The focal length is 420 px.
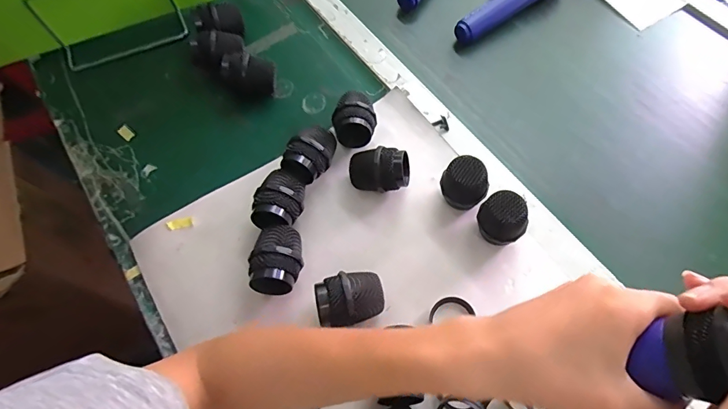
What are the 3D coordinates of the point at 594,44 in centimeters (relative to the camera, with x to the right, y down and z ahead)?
(32.1, -22.4, 54.1)

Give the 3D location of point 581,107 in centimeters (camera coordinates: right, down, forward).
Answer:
(27.8, -12.4, 49.8)

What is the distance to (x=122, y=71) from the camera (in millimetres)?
586

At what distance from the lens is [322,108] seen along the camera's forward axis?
20.40 inches

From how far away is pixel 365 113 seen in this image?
0.46 m

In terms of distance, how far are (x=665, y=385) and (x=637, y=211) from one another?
301mm

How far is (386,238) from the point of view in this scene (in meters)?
0.43

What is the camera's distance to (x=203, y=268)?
43.6cm

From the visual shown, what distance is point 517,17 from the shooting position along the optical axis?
1.871ft

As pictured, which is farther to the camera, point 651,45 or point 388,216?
point 651,45

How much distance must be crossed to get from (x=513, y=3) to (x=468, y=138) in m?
0.22

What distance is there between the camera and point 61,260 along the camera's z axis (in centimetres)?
83.6

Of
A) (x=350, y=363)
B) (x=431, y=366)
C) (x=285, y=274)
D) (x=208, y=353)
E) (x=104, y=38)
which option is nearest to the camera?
(x=431, y=366)

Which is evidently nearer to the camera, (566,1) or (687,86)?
(687,86)

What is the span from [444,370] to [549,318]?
0.215ft

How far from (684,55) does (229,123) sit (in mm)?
605

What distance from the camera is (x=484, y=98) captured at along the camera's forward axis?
517 mm

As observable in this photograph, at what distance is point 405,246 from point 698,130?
0.40 meters

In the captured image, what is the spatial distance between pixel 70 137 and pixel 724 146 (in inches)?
31.52

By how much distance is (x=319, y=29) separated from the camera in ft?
1.88

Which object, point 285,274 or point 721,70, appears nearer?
point 285,274

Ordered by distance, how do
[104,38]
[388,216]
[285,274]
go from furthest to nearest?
[104,38] > [388,216] > [285,274]

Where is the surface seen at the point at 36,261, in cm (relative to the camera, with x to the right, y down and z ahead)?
(-57.0, 9.8, 80.7)
